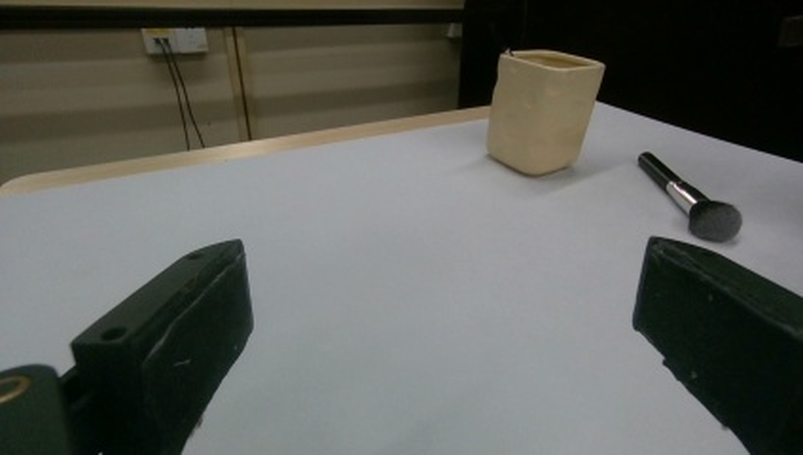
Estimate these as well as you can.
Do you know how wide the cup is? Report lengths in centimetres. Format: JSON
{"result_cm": 9.6}
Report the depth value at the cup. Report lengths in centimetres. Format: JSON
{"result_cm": 37.0}
